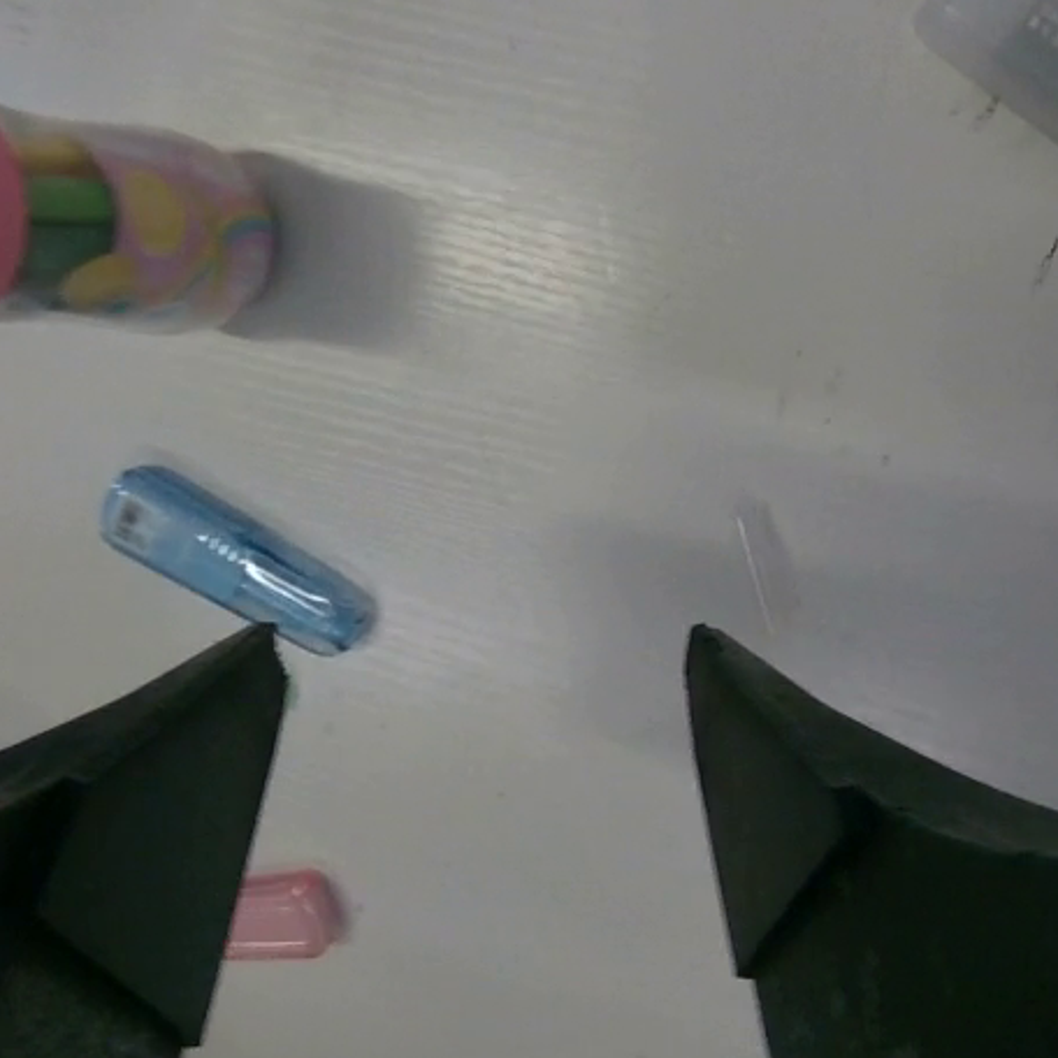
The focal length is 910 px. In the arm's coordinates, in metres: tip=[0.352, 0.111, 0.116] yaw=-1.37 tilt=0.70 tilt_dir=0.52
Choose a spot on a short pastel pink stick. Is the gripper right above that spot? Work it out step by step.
Short pastel pink stick: at (288, 917)
Going straight down, the gripper lands at: (593, 524)
Error right in the picture ≈ -0.093 m
Error up in the picture ≈ -0.132 m
Picture right, in the arm's axes = (cos(yaw), sin(yaw)) = (cos(-1.37), sin(-1.37)) = (0.199, -0.980)
Picture up, in the arm's axes = (-sin(yaw), cos(yaw)) = (0.980, 0.199)
Move = error right × picture right + error up × picture up = -0.093 × (0.199, -0.980) + (-0.132) × (0.980, 0.199) = (-0.148, 0.065) m
Goal = tip + move = (0.352, 0.111) + (-0.148, 0.065) = (0.204, 0.176) m
Distance to move = √((-0.148)² + 0.065²) = 0.162 m
Lined up (within 0.02 m)? 0.162 ≥ 0.02, so no
